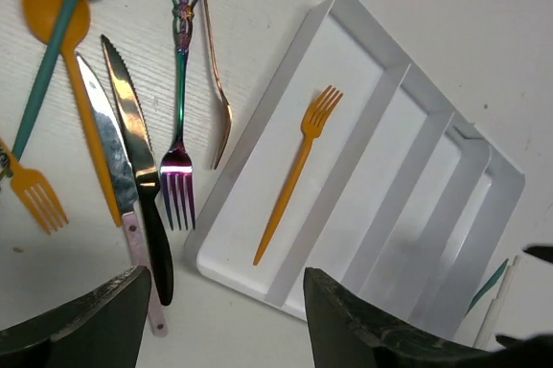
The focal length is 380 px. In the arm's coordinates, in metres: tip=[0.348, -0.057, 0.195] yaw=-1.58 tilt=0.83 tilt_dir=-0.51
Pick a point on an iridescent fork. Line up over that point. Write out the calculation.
Iridescent fork: pixel (176, 167)
Where the gripper would land: (133, 219)
Gap right in the image ≈ 0.038 m
Gap up in the image ≈ 0.041 m
Image right, in the arm's axes = (cos(yaw), sin(yaw)) = (cos(-1.58), sin(-1.58)) = (-0.009, -1.000)
Image up, in the arm's axes = (-sin(yaw), cos(yaw)) = (1.000, -0.009)
Move = gap right · image right + gap up · image up = 0.038 · (-0.009, -1.000) + 0.041 · (1.000, -0.009) = (0.041, -0.038) m
New position = tip + move = (0.348, -0.057) + (0.041, -0.038) = (0.389, -0.095) m
Length of the move = √(0.041² + (-0.038)²) = 0.056 m
Lined up to begin with (within 0.02 m)? 0.056 ≥ 0.02, so no
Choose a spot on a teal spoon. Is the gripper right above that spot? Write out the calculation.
Teal spoon: pixel (21, 138)
Where the gripper would land: (133, 219)
Gap right in the image ≈ -0.074 m
Gap up in the image ≈ 0.062 m
Image right, in the arm's axes = (cos(yaw), sin(yaw)) = (cos(-1.58), sin(-1.58)) = (-0.009, -1.000)
Image up, in the arm's axes = (-sin(yaw), cos(yaw)) = (1.000, -0.009)
Move = gap right · image right + gap up · image up = -0.074 · (-0.009, -1.000) + 0.062 · (1.000, -0.009) = (0.063, 0.073) m
New position = tip + move = (0.348, -0.057) + (0.063, 0.073) = (0.411, 0.016) m
Length of the move = √(0.063² + 0.073²) = 0.096 m
Lined up (within 0.02 m)? 0.096 ≥ 0.02, so no
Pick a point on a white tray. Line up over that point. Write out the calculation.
White tray: pixel (404, 200)
Where the gripper would land: (133, 219)
Gap right in the image ≈ 0.275 m
Gap up in the image ≈ 0.007 m
Image right, in the arm's axes = (cos(yaw), sin(yaw)) = (cos(-1.58), sin(-1.58)) = (-0.009, -1.000)
Image up, in the arm's axes = (-sin(yaw), cos(yaw)) = (1.000, -0.009)
Move = gap right · image right + gap up · image up = 0.275 · (-0.009, -1.000) + 0.007 · (1.000, -0.009) = (0.005, -0.275) m
New position = tip + move = (0.348, -0.057) + (0.005, -0.275) = (0.353, -0.332) m
Length of the move = √(0.005² + (-0.275)²) = 0.275 m
Lined up to begin with (within 0.02 m)? 0.275 ≥ 0.02, so no
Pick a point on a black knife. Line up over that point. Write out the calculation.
Black knife: pixel (134, 129)
Where the gripper would land: (133, 219)
Gap right in the image ≈ 0.003 m
Gap up in the image ≈ 0.070 m
Image right, in the arm's axes = (cos(yaw), sin(yaw)) = (cos(-1.58), sin(-1.58)) = (-0.009, -1.000)
Image up, in the arm's axes = (-sin(yaw), cos(yaw)) = (1.000, -0.009)
Move = gap right · image right + gap up · image up = 0.003 · (-0.009, -1.000) + 0.070 · (1.000, -0.009) = (0.070, -0.004) m
New position = tip + move = (0.348, -0.057) + (0.070, -0.004) = (0.418, -0.061) m
Length of the move = √(0.070² + (-0.004)²) = 0.070 m
Lined up to begin with (within 0.02 m)? 0.070 ≥ 0.02, so no
